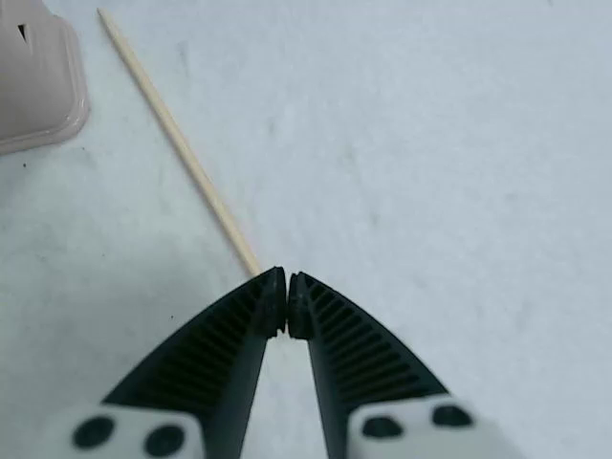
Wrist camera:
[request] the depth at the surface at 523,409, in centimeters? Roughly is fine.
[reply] About 19 centimeters
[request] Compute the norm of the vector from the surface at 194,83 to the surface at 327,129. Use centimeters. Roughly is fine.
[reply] About 7 centimeters
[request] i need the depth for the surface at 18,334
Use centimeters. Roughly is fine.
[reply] About 19 centimeters
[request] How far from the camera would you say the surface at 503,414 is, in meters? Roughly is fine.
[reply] About 0.19 meters
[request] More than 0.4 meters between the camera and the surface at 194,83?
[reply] Nope
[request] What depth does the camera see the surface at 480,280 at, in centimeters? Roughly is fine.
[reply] About 20 centimeters
